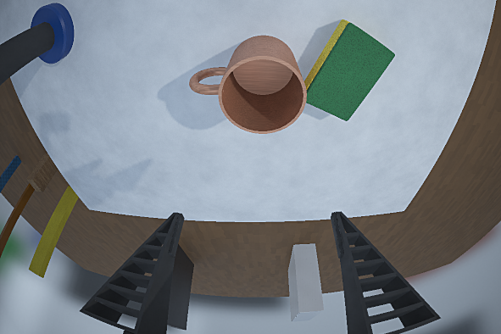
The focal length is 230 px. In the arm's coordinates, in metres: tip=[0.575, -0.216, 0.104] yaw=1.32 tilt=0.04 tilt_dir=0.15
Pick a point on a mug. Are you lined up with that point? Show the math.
Mug: pixel (258, 86)
Spot straight below the gripper: (260, 80)
Error right in the image: about -0.002 m
Error up in the image: about -0.008 m
Image right, in the arm's axes = (cos(yaw), sin(yaw)) = (cos(1.32), sin(1.32)) = (0.248, 0.969)
Image up, in the arm's axes = (-sin(yaw), cos(yaw)) = (-0.969, 0.248)
Move = error right * image right + error up * image up = -0.002 * (0.248, 0.969) + (-0.008) * (-0.969, 0.248) = (0.007, -0.004) m
Goal = tip + move = (0.575, -0.216) + (0.007, -0.004) = (0.582, -0.220) m
Distance to move = sqrt(0.007^2 + (-0.004)^2) = 0.008 m
Lined up (within 0.02 m)? 0.008 < 0.02, so yes
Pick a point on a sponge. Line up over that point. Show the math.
Sponge: pixel (346, 70)
Spot straight below the gripper: (260, 80)
Error right in the image: about 0.096 m
Error up in the image: about 0.023 m
Image right, in the arm's axes = (cos(yaw), sin(yaw)) = (cos(1.32), sin(1.32)) = (0.248, 0.969)
Image up, in the arm's axes = (-sin(yaw), cos(yaw)) = (-0.969, 0.248)
Move = error right * image right + error up * image up = 0.096 * (0.248, 0.969) + 0.023 * (-0.969, 0.248) = (0.002, 0.099) m
Goal = tip + move = (0.575, -0.216) + (0.002, 0.099) = (0.577, -0.117) m
Distance to move = sqrt(0.002^2 + 0.099^2) = 0.099 m
Lined up already (within 0.02 m)? 0.099 >= 0.02, so no
